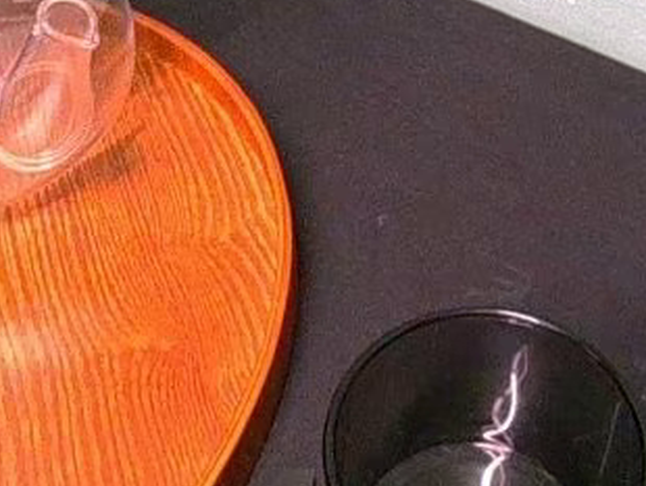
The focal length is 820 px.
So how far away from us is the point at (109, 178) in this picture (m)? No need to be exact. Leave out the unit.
0.30

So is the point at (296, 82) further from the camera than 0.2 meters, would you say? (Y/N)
Y

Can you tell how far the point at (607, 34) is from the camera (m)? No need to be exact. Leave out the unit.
0.34

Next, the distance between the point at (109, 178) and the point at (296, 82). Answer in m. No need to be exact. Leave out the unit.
0.08

